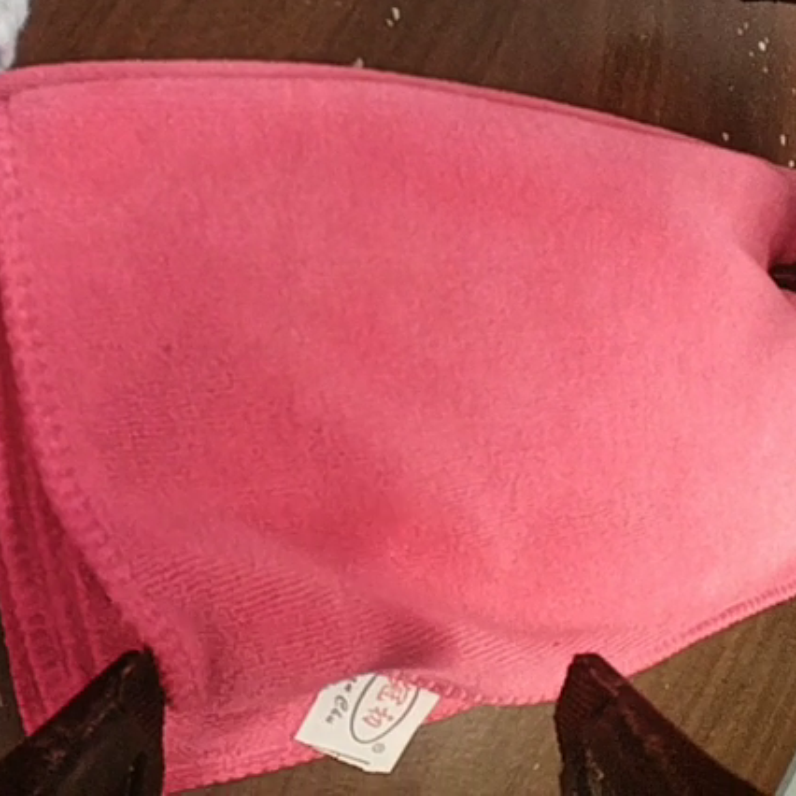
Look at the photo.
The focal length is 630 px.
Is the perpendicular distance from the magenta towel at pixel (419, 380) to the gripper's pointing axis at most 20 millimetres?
no
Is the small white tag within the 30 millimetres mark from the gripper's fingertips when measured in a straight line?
no
